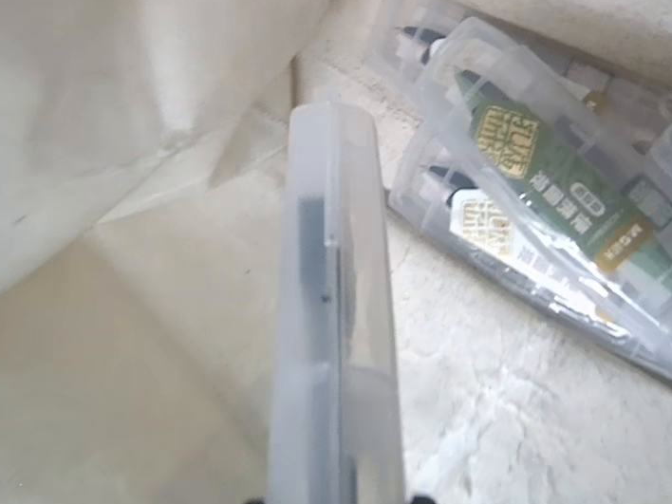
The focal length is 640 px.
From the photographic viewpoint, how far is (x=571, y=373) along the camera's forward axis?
0.757ft

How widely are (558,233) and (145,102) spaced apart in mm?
149

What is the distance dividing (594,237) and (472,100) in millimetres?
67

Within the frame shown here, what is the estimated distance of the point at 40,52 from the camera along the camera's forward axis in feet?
0.524

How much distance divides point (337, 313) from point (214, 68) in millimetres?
134

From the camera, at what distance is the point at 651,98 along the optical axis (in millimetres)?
223

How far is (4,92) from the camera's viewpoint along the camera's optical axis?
15.5 centimetres

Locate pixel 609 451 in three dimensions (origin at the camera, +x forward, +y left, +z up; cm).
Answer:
(21.8, -9.1, -6.0)

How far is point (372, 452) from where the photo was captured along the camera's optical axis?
0.311 feet

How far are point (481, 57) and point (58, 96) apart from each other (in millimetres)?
156

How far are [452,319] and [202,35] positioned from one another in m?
0.135

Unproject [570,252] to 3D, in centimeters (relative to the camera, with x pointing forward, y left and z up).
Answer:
(22.9, -8.4, 0.1)

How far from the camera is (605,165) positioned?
0.224 metres

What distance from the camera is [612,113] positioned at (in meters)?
0.228

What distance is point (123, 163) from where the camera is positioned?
0.653 ft

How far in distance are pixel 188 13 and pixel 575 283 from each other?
160 mm

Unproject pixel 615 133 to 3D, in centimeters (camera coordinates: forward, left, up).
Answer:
(22.5, -10.0, 4.0)

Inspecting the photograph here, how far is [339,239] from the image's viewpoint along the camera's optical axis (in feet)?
0.372
